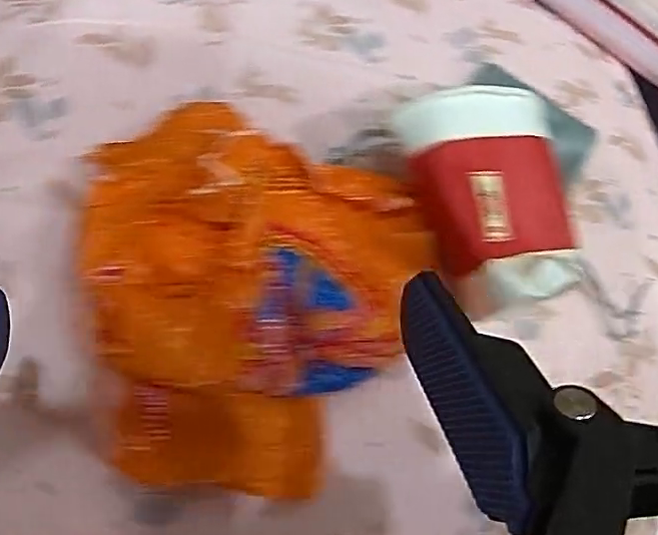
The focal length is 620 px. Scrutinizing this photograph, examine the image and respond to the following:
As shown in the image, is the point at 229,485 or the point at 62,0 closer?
the point at 229,485

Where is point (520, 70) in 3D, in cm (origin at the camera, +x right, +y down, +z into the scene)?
(11.2, -10.4, 32.7)

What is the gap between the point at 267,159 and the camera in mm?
201

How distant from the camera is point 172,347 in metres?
0.173

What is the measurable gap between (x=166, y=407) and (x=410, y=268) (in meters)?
0.106

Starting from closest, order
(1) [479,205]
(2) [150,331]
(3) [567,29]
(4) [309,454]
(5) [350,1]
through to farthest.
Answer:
(2) [150,331] < (4) [309,454] < (1) [479,205] < (5) [350,1] < (3) [567,29]

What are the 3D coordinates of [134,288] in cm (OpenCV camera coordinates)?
(-5.6, 0.7, 17.5)

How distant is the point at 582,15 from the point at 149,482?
14.28 inches

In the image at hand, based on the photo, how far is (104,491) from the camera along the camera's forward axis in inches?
7.14

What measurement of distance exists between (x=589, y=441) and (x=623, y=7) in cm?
36.5

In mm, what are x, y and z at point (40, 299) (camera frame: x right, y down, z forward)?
(-97, 14, 195)

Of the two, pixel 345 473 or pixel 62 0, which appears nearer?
pixel 345 473

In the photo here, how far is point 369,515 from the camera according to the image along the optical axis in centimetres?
20.7

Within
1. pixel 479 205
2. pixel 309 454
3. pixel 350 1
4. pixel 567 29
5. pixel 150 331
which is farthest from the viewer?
pixel 567 29

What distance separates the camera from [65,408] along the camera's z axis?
18.6 cm

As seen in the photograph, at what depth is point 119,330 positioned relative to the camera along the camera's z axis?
171 mm

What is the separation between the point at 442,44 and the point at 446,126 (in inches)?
4.36

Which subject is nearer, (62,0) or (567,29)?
(62,0)

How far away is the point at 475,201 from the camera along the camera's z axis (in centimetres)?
22.9

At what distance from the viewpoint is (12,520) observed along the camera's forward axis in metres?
0.167

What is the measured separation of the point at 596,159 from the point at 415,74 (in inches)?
4.53

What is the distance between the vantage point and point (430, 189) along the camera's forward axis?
0.743 feet

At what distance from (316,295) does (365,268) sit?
0.081ft
